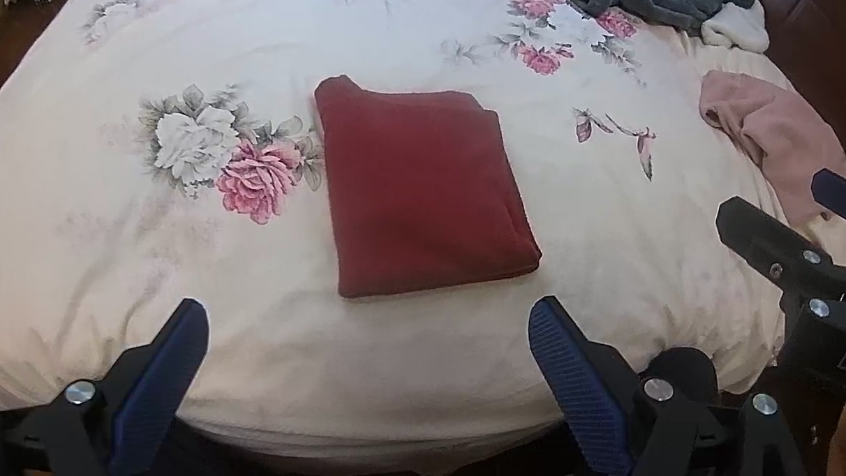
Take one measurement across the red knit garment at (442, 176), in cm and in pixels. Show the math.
Real size ≈ 23.6 cm
Edges: (328, 190), (510, 168)
Size in the image = √((510 - 328)² + (190 - 168)²) = 183 px
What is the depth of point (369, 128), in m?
0.554
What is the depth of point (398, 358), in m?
0.425
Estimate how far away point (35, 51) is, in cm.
69.0
